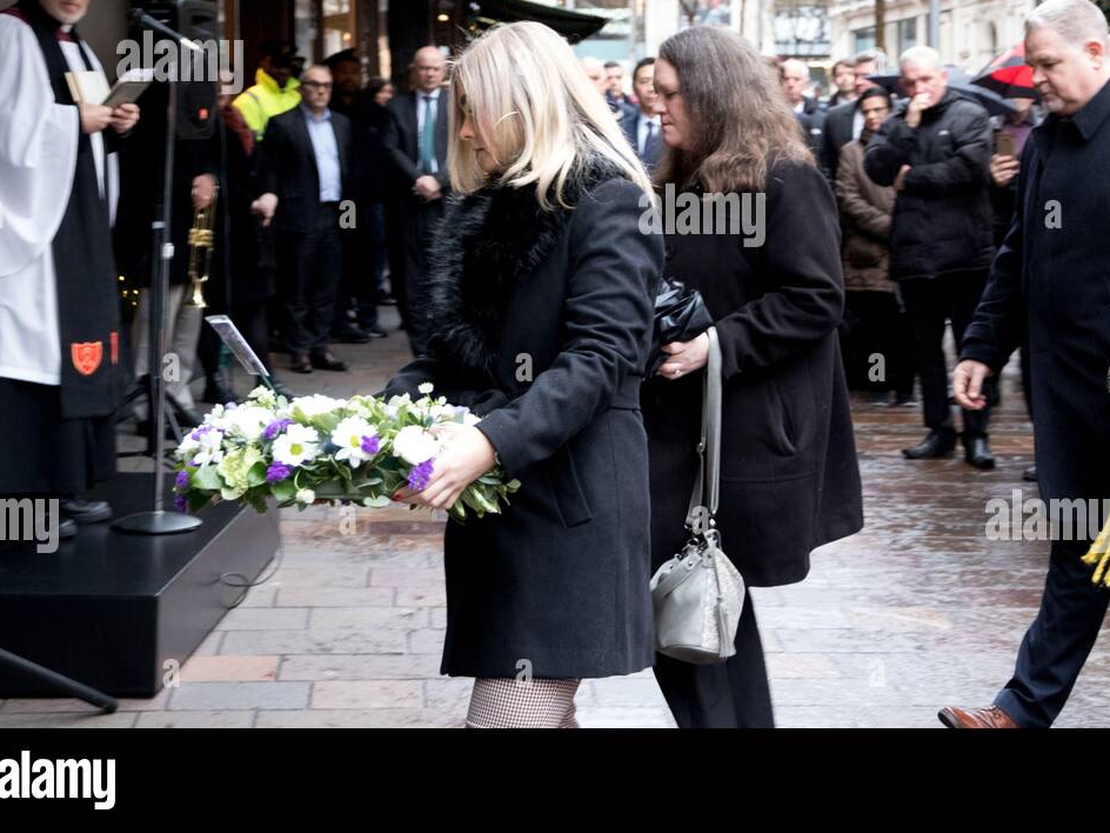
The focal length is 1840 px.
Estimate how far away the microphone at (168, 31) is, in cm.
666.8
